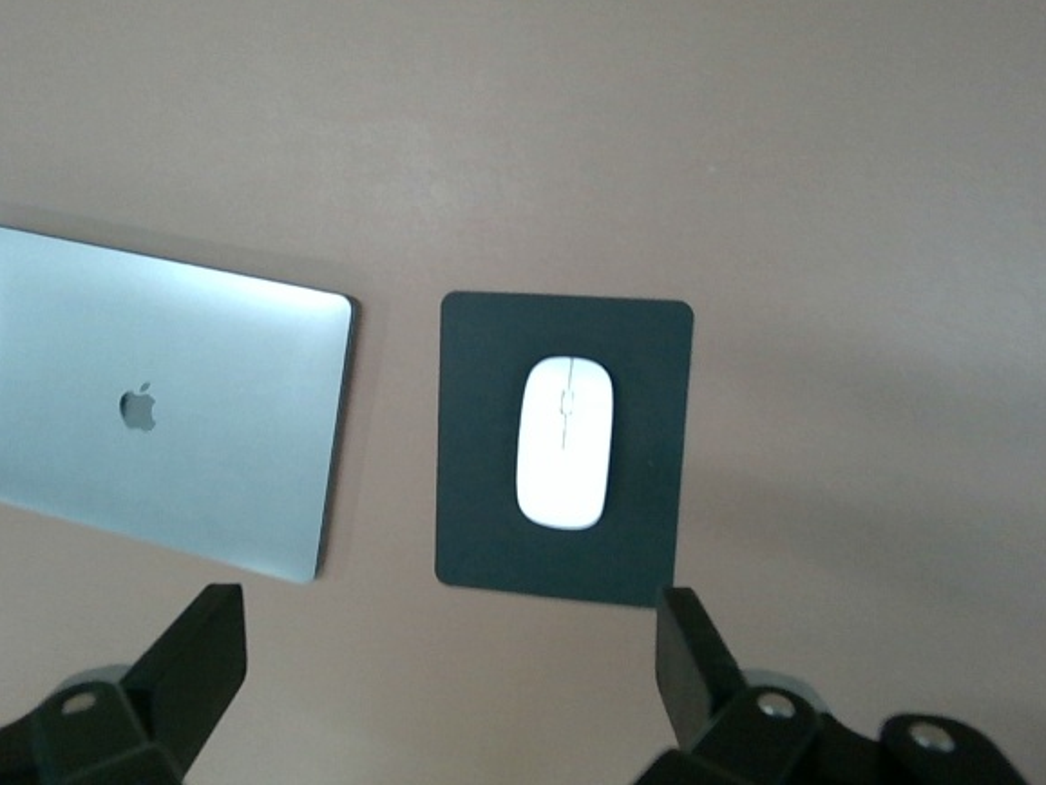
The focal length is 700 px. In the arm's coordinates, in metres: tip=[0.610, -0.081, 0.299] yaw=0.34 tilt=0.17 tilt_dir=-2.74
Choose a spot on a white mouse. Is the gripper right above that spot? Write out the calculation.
White mouse: at (567, 406)
Spot straight below the gripper: (552, 412)
Error right in the image ≈ 0.010 m
Error up in the image ≈ 0.004 m
Image right, in the arm's axes = (cos(yaw), sin(yaw)) = (cos(0.34), sin(0.34)) = (0.943, 0.333)
Image up, in the arm's axes = (-sin(yaw), cos(yaw)) = (-0.333, 0.943)
Move = error right × image right + error up × image up = 0.010 × (0.943, 0.333) + 0.004 × (-0.333, 0.943) = (0.008, 0.007) m
Goal = tip + move = (0.610, -0.081) + (0.008, 0.007) = (0.618, -0.074) m
Distance to move = √(0.008² + 0.007²) = 0.011 m
Lined up (within 0.02 m)? 0.011 < 0.02, so yes
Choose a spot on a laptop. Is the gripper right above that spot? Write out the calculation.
Laptop: at (149, 400)
Spot straight below the gripper: (552, 412)
Error right in the image ≈ -0.292 m
Error up in the image ≈ 0.003 m
Image right, in the arm's axes = (cos(yaw), sin(yaw)) = (cos(0.34), sin(0.34)) = (0.943, 0.333)
Image up, in the arm's axes = (-sin(yaw), cos(yaw)) = (-0.333, 0.943)
Move = error right × image right + error up × image up = -0.292 × (0.943, 0.333) + 0.003 × (-0.333, 0.943) = (-0.276, -0.094) m
Goal = tip + move = (0.610, -0.081) + (-0.276, -0.094) = (0.334, -0.175) m
Distance to move = √((-0.276)² + (-0.094)²) = 0.292 m
Lined up (within 0.02 m)? 0.292 ≥ 0.02, so no
